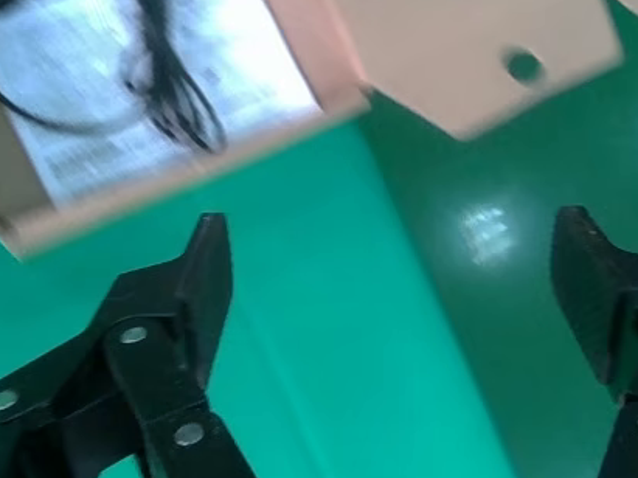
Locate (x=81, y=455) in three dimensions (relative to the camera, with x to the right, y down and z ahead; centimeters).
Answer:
(-3.6, 3.3, 10.5)

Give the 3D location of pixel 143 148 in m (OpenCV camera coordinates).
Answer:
(-0.088, -0.046, 0.342)

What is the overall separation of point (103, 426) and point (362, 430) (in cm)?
28.1

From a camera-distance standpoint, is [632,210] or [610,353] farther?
[632,210]

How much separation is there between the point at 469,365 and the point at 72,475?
32.7 cm

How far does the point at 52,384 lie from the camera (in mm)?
103

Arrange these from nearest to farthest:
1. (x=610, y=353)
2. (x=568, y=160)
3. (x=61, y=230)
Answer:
(x=610, y=353) < (x=61, y=230) < (x=568, y=160)

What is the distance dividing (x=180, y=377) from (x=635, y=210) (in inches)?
17.09

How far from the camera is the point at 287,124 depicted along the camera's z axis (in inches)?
14.52

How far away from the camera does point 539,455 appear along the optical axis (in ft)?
1.357

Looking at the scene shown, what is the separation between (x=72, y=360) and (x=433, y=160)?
33.1cm

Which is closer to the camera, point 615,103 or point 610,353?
point 610,353

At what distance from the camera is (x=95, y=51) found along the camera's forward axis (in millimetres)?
337

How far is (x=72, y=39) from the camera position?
0.334 metres

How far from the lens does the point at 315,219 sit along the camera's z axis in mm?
379

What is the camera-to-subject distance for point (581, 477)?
42.4 cm

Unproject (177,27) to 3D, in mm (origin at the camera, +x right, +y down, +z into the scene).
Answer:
(-74, -112, 355)

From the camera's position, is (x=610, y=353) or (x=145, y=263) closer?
(x=610, y=353)

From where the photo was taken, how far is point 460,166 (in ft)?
1.376

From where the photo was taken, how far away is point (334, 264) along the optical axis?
379mm

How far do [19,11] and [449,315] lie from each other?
28.1 centimetres

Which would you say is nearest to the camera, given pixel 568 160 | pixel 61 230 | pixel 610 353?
pixel 610 353

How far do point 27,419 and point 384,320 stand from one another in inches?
11.84
